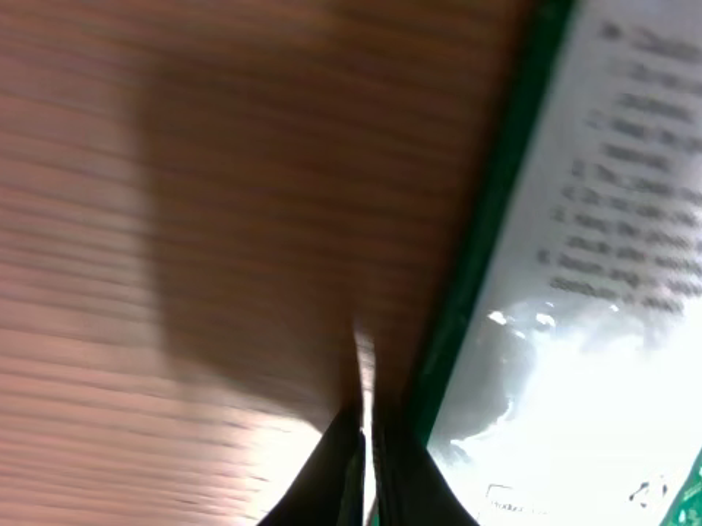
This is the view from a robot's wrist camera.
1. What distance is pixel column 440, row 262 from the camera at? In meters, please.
0.08 m
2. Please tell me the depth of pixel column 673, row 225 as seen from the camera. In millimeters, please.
79 mm
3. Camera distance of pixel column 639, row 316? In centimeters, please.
9 cm
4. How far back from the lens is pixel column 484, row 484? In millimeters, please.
102 mm
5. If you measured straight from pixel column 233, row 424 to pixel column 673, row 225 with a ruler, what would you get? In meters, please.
0.09 m
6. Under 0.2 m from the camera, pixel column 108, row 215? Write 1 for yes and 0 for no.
1
